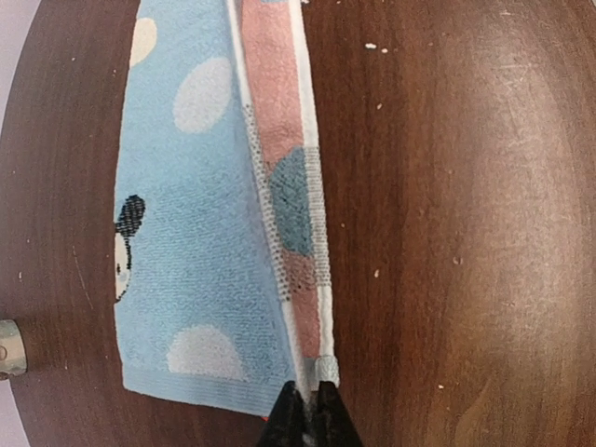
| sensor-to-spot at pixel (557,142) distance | 95 mm |
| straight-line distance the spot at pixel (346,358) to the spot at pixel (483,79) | 132 mm |
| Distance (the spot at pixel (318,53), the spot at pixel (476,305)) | 131 mm |
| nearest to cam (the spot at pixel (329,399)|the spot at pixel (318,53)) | the spot at pixel (329,399) |
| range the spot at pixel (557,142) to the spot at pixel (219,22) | 181 mm |
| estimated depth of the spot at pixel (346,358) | 126 mm |
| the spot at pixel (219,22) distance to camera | 148 mm |
